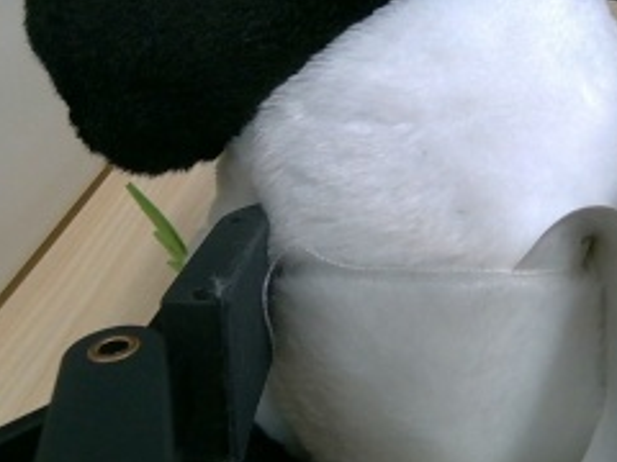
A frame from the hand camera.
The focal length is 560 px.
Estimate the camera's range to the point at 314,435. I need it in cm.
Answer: 9.6 cm
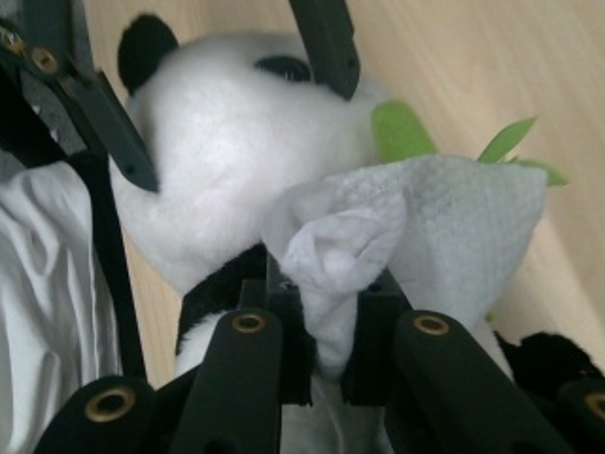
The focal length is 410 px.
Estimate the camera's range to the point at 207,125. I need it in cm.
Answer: 13.1 cm
